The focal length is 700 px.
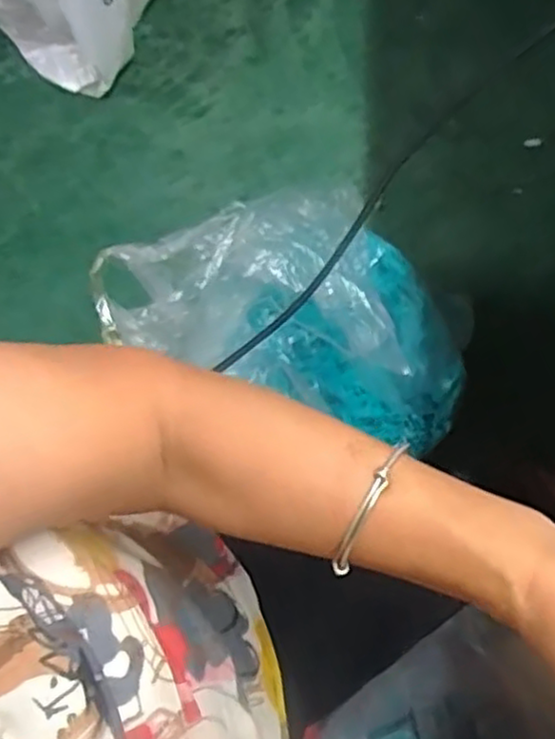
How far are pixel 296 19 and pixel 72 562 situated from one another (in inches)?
48.51

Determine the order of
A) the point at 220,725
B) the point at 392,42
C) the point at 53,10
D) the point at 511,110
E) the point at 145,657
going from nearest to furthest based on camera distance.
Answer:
the point at 145,657, the point at 220,725, the point at 511,110, the point at 53,10, the point at 392,42

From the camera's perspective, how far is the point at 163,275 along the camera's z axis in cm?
80.8

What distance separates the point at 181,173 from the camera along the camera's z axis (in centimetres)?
127.3

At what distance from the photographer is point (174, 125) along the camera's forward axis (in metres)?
1.292

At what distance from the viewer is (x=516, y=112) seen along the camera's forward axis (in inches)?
42.47

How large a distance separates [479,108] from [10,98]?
85.1 cm

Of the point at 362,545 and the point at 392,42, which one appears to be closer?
the point at 362,545

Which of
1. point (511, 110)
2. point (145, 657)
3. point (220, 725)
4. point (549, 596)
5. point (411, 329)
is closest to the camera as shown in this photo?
point (549, 596)

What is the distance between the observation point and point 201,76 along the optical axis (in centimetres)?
131.0

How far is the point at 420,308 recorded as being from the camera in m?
0.882

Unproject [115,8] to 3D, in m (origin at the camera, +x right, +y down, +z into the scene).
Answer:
(-0.253, -0.575, 1.189)

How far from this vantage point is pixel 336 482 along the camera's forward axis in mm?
303

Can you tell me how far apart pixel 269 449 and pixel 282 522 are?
0.034 metres

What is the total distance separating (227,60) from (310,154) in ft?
0.774

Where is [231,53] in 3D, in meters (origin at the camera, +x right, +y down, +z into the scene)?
(-0.077, -0.567, 1.316)

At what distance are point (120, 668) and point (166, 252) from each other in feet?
1.732

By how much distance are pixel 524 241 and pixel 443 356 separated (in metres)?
0.389

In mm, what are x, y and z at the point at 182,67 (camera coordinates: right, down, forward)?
(-163, -534, 1308)

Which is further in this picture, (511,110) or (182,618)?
(511,110)

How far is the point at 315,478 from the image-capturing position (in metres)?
0.302

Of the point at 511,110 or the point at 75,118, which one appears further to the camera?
the point at 75,118

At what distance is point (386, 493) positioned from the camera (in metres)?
0.302
